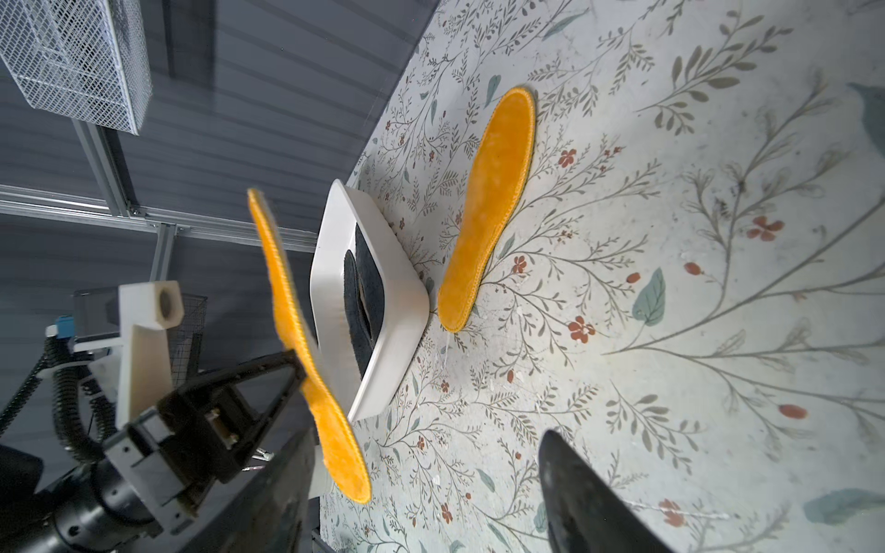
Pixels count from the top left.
the orange-yellow insole at (502, 160) offset from fingertips:
right: 2.7in, up: 1.7in, forward: 9.9in
